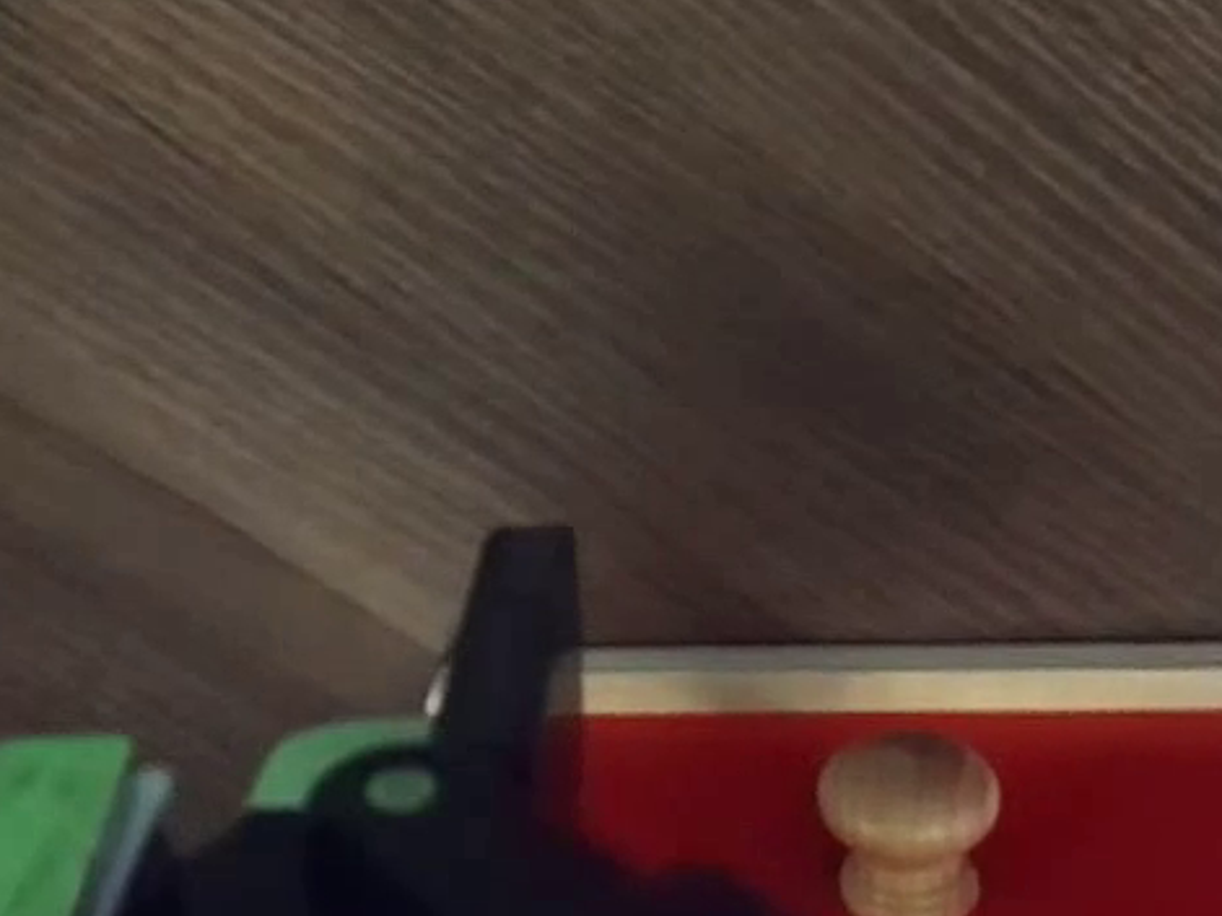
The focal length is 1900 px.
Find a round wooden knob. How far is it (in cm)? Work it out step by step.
Pixel: (901, 787)
Opposite edges: (834, 832), (987, 832)
Size in the image = 987 − 834 = 153 px
Physical size ≈ 2.0 cm
Depth = focal length × physical size / size in the image = 1900 × 2.0 / 153 = 24.8 cm
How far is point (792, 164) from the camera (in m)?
0.28
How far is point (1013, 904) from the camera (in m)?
0.25
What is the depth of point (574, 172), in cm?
28.4
